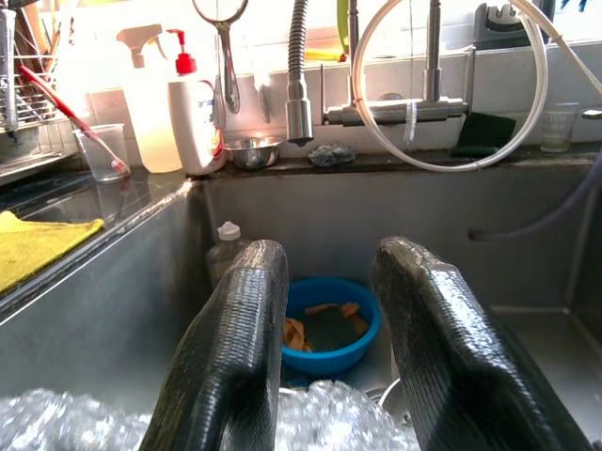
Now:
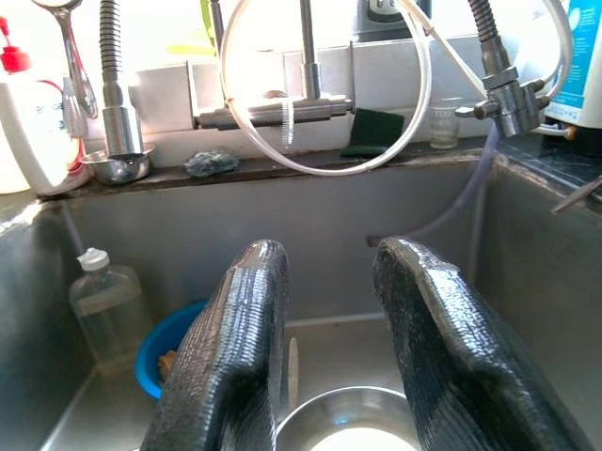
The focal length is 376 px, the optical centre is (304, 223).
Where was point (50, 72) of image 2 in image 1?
[208, 74]
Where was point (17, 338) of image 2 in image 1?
[174, 288]
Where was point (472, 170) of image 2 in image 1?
[585, 173]
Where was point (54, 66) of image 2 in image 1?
[210, 69]
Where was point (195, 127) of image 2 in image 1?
[322, 123]
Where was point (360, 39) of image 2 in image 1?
[477, 48]
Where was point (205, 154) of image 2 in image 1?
[327, 147]
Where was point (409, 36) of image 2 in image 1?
[527, 44]
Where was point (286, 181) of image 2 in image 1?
[400, 174]
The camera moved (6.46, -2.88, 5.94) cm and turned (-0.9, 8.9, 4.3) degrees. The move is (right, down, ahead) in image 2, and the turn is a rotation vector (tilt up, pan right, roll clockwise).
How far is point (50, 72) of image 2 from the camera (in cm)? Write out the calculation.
In image 1: (208, 74)
Lens distortion: small
Without the rotation = (208, 74) rotated by (0.9, -8.9, -4.3) degrees = (130, 69)
Shift in x = 130 - 50 = 80 px
Pixels from centre = 130 - 304 = -174 px
Depth = (focal length * move right - pixels from centre * move ahead) / shift = (376 * 6.46 - (-174) * 5.94) / 80 = (2428.96 - (-1033.56)) / 80 = 3462.52 / 80 = 43.3 cm
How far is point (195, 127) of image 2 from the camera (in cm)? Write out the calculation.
In image 1: (322, 123)
Lens distortion: small
Without the rotation = (322, 123) rotated by (0.9, -8.9, -4.3) degrees = (256, 117)
Shift in x = 256 - 195 = 61 px
Pixels from centre = 256 - 304 = -48 px
Depth = (focal length * move right - pixels from centre * move ahead) / shift = (376 * 6.46 - (-48) * 5.94) / 61 = (2428.96 - (-285.12)) / 61 = 2714.08 / 61 = 44.5 cm
